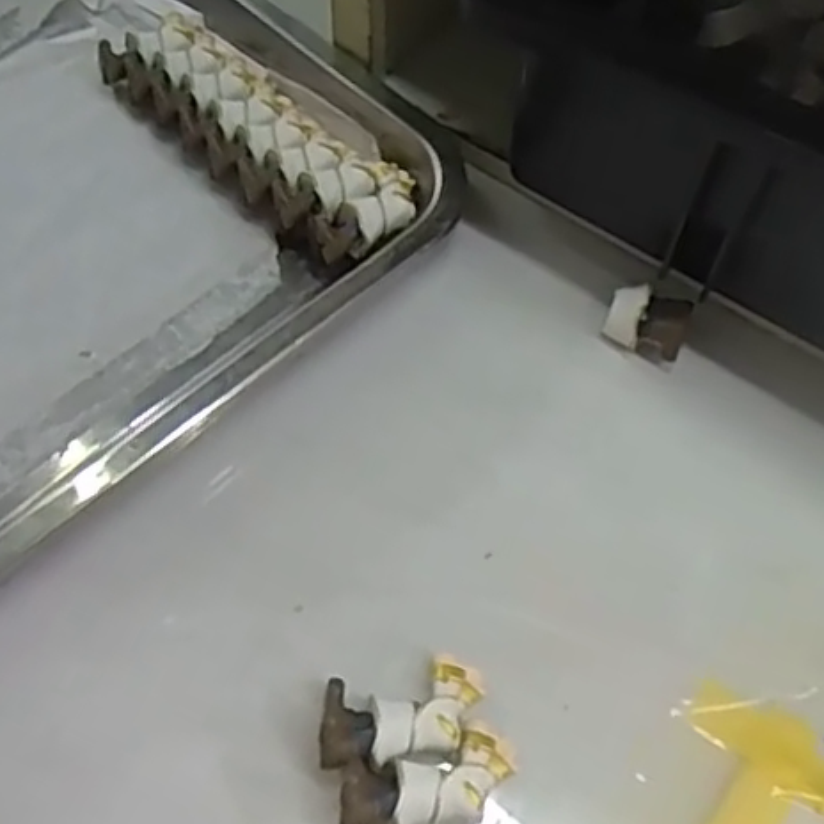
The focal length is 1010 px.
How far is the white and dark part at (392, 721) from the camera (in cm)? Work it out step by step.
Edge pixels: (321, 716), (483, 697)
Actual span ≈ 4.6 cm
Span in pixels = √((483 − 321)² + (716 − 697)²) = 163 px
Distance = focal length × actual span ÷ span in pixels = 1010 × 4.6 ÷ 163 = 28.5 cm
